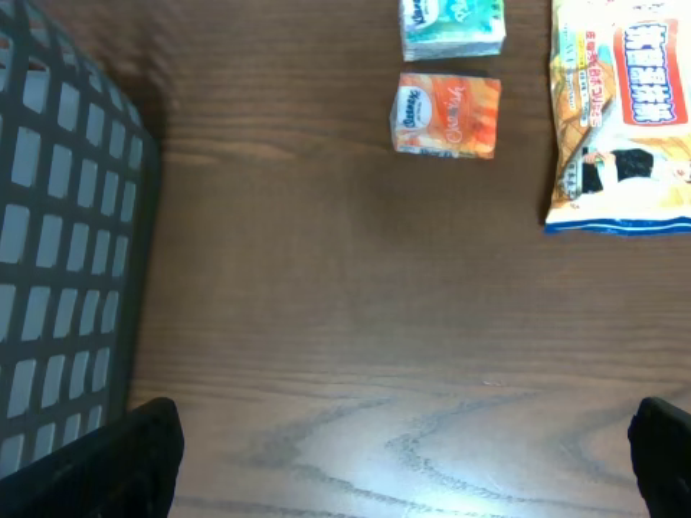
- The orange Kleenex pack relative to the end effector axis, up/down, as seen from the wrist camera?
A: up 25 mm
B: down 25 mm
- A
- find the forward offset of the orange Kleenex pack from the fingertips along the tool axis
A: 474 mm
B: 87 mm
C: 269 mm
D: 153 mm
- C
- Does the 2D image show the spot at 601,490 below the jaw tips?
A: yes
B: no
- A
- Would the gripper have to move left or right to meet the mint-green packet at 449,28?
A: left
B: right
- B
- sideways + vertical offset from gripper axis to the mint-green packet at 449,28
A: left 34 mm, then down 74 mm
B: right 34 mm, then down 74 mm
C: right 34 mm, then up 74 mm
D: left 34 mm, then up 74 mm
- C
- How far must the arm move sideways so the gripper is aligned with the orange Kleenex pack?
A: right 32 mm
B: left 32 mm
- A
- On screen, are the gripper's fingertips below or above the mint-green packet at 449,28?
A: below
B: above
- A
